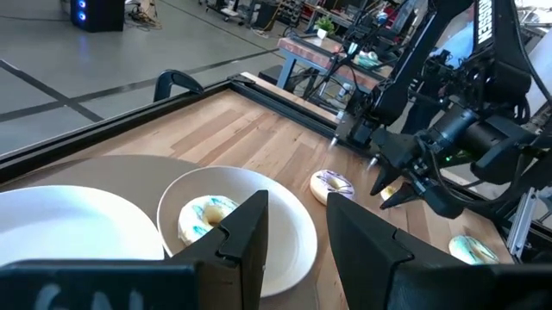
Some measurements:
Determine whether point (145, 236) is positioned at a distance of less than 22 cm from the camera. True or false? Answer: False
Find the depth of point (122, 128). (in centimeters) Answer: About 45.8 cm
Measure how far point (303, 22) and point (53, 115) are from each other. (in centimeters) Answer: About 442.9 cm
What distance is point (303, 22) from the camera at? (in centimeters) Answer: About 513.4 cm
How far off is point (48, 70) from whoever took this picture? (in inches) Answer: About 89.6 in
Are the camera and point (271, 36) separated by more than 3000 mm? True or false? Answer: True
